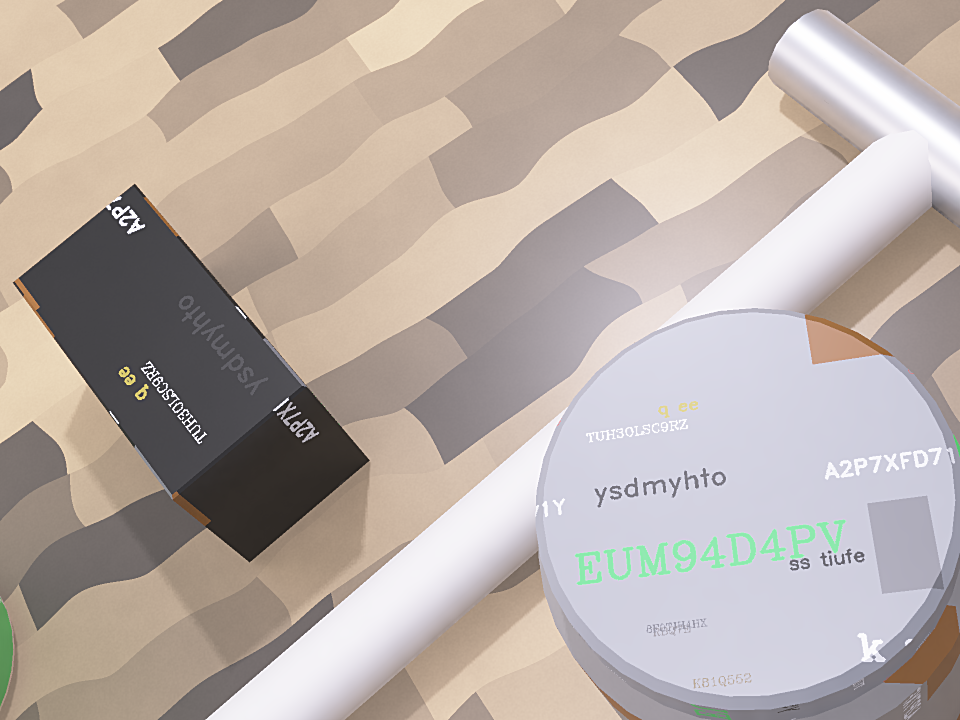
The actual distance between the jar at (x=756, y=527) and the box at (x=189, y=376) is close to 19.5 cm.
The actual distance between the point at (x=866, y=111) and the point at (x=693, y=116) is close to 6.2 cm.
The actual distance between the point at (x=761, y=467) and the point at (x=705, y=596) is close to 2.7 cm.
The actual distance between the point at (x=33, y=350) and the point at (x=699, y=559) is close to 30.1 cm.
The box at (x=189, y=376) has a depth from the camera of 42.4 cm.
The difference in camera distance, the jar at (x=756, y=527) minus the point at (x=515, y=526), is -13.1 cm.
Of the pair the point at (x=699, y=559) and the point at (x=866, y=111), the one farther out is the point at (x=866, y=111).
